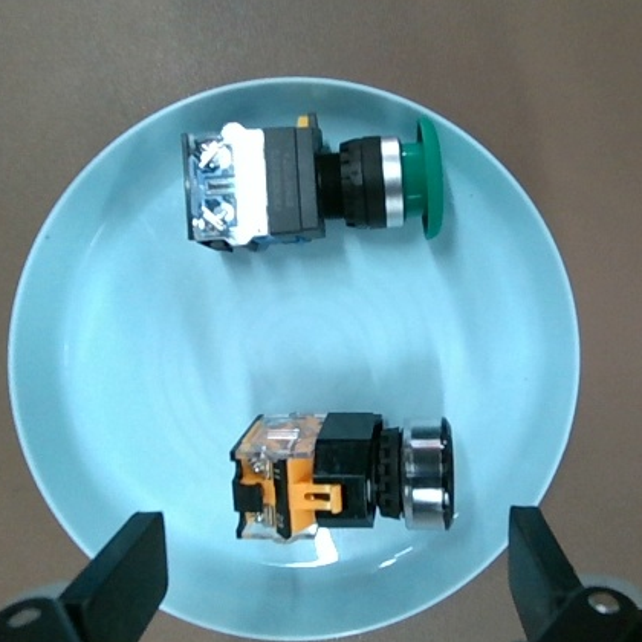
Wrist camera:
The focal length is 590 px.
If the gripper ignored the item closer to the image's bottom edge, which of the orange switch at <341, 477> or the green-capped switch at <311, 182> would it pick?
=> the green-capped switch
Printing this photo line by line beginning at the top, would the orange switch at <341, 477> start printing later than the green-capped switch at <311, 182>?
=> yes
